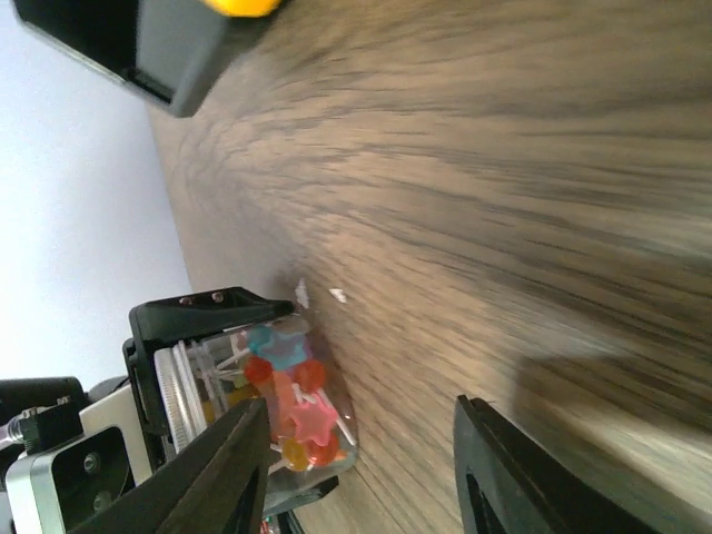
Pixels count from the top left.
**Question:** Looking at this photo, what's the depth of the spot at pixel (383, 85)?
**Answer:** 4.2 in

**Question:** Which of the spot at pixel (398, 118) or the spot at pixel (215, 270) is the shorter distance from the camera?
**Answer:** the spot at pixel (398, 118)

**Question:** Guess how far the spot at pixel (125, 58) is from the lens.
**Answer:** 7.1 in

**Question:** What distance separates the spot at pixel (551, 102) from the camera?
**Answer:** 2.7 in

